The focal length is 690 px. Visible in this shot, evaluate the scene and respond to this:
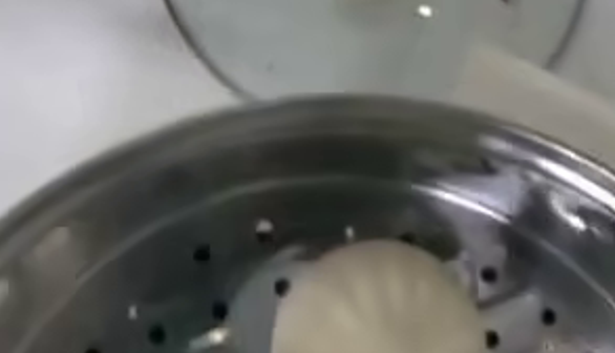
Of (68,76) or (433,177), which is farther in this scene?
(68,76)

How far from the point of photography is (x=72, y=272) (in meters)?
0.238

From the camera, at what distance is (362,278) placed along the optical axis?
220 millimetres

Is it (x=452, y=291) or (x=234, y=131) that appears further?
(x=452, y=291)

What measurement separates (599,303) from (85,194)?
0.594ft

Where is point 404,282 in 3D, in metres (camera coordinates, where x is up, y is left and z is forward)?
(-0.034, -0.031, 0.219)

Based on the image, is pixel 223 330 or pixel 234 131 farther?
pixel 223 330

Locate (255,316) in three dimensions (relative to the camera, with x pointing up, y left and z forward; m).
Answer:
(-0.052, 0.019, 0.254)

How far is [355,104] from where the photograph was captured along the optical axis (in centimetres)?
20.5

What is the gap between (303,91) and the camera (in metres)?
0.434

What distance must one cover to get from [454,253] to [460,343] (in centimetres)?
4.7

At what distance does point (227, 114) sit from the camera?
20.1 cm

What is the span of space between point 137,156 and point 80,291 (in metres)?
0.077

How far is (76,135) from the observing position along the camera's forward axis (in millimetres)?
429

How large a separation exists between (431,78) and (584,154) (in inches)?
9.46

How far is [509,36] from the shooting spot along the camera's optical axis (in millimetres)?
443

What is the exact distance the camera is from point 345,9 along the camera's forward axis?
0.447 meters

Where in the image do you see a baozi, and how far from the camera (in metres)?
[376, 351], 0.211 metres
